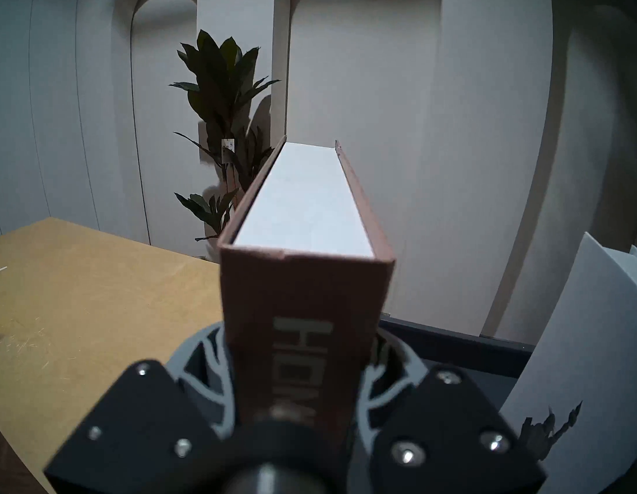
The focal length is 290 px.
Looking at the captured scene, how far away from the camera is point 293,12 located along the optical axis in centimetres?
137.7

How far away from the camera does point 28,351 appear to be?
40.5cm

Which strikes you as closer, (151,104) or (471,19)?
(471,19)

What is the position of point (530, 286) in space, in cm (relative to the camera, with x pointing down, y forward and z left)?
(22.6, 152.6, -120.3)

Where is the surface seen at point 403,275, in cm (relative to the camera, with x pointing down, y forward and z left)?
(15.7, 154.7, -46.1)

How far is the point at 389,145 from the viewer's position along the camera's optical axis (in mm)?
1497

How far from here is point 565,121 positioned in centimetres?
118.9

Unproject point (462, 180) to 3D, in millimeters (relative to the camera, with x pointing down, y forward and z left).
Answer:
(-300, 1283, -664)

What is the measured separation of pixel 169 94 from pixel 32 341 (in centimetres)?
188.4

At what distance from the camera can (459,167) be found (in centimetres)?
126.5

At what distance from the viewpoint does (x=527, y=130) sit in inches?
44.01

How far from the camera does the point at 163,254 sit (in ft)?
2.62

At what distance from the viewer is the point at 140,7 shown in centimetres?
156.8

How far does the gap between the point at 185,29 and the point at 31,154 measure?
1391 mm

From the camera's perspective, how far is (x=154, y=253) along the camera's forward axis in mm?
796

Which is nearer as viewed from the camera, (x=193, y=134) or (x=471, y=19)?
(x=471, y=19)

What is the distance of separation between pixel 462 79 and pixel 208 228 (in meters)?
1.65

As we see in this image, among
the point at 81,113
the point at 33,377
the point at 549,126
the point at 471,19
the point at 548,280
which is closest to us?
the point at 33,377

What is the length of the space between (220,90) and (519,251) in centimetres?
173.8

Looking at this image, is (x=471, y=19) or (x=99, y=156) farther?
(x=99, y=156)

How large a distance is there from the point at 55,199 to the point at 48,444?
7.642 feet

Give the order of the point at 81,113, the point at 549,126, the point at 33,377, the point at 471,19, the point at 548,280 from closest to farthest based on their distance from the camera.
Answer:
1. the point at 33,377
2. the point at 471,19
3. the point at 549,126
4. the point at 548,280
5. the point at 81,113

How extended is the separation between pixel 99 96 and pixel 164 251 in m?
1.82
